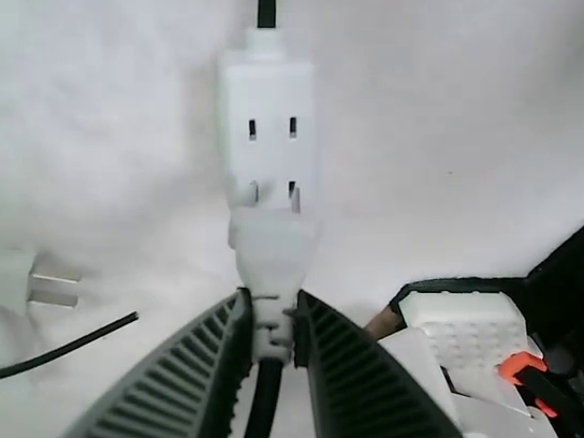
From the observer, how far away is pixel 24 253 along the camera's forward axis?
0.176 metres

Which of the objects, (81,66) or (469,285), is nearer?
(81,66)

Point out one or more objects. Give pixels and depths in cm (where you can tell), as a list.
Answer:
- white two-prong plug [271,243]
- white socket block [271,112]: 13.8 cm

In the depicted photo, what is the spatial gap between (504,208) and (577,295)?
6.8cm

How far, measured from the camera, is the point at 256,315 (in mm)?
123

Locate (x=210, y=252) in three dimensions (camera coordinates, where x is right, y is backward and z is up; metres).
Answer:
(-0.032, -0.193, -0.013)

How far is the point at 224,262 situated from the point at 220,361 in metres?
0.099

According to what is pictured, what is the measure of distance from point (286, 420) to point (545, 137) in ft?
0.659

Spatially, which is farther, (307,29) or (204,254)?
(204,254)

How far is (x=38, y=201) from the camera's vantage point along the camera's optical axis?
0.166 metres

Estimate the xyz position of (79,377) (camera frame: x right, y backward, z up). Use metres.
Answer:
(-0.103, -0.236, -0.077)

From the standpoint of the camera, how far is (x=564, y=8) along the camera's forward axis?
150mm

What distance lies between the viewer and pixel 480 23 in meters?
0.148

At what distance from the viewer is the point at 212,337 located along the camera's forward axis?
0.350ft

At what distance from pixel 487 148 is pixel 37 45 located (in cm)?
15.1

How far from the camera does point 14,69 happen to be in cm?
13.6

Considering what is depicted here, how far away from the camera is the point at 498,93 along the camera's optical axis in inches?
6.51
